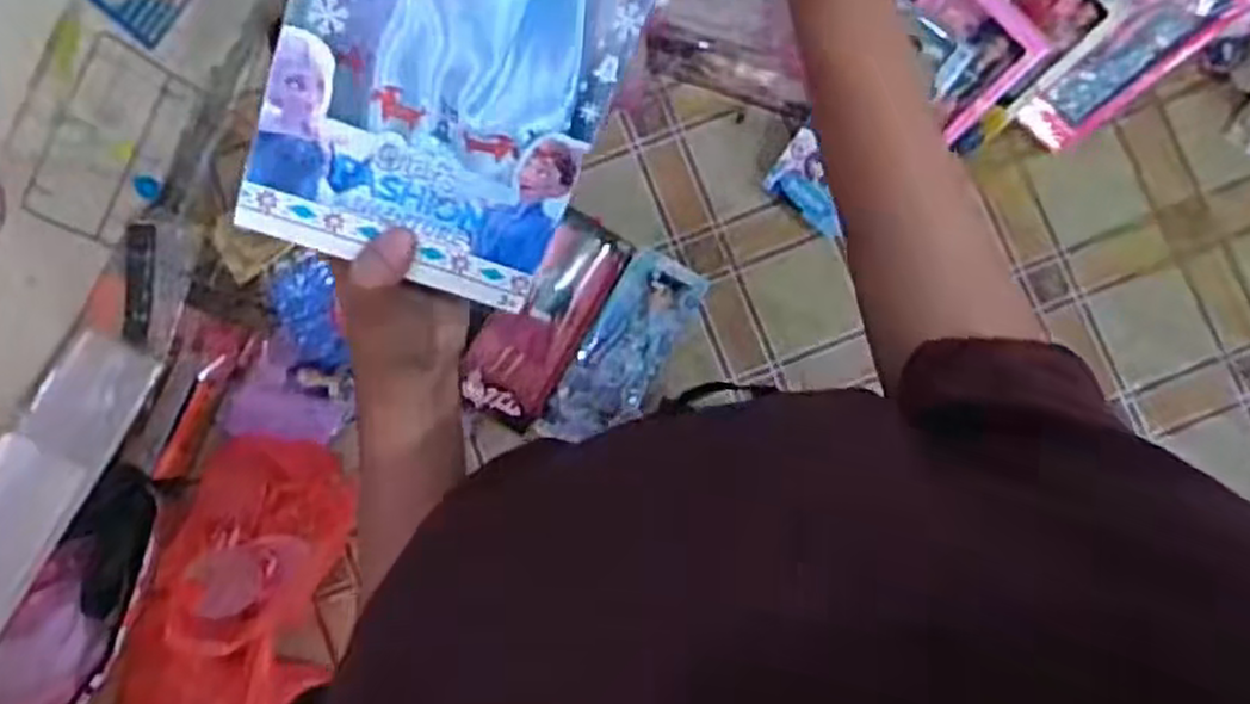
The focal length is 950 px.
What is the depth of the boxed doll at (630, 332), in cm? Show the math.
Opposite edges: (675, 260), (572, 440)
Physical size ≈ 31.7 cm
Size in the image = √((675 - 572)² + (440 - 260)²) = 207 px
Depth = focal length · physical size / size in the image = 950 · 31.7 / 207 = 145.5 cm
